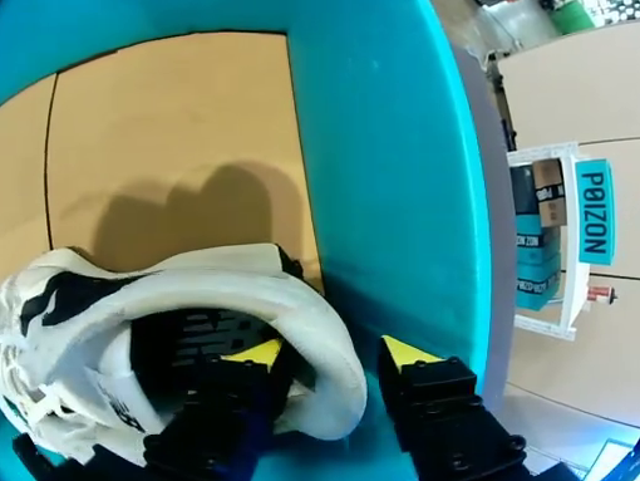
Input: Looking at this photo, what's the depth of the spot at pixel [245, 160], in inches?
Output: 6.8 in
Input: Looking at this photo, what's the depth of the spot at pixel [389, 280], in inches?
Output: 4.8 in
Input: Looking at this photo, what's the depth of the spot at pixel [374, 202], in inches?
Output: 4.7 in
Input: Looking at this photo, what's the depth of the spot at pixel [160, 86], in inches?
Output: 5.6 in
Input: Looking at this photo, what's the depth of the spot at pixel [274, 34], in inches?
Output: 6.7 in
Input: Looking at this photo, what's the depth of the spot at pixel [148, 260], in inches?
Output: 5.9 in
